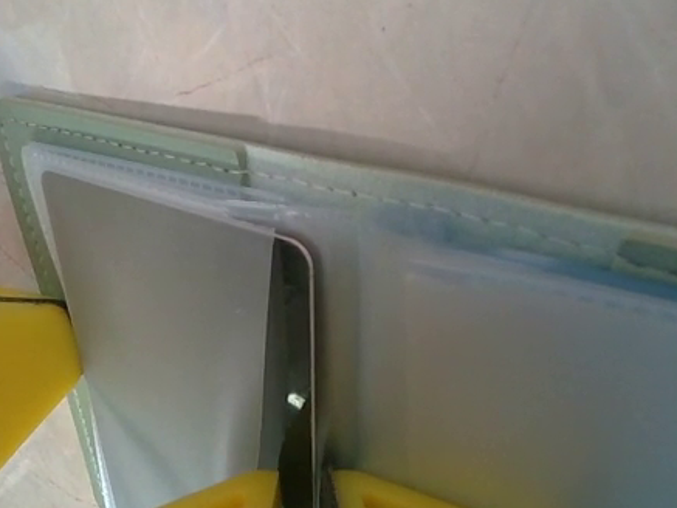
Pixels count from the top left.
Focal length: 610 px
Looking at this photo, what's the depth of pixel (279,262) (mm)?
About 75 millimeters.

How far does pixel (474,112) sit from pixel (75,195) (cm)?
About 6.4 centimeters.

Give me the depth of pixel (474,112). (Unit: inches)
About 2.4 inches.

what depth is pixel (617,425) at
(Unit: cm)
About 6.1 centimeters.

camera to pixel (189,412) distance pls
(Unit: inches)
About 4.0 inches.

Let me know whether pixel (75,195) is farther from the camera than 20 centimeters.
No.

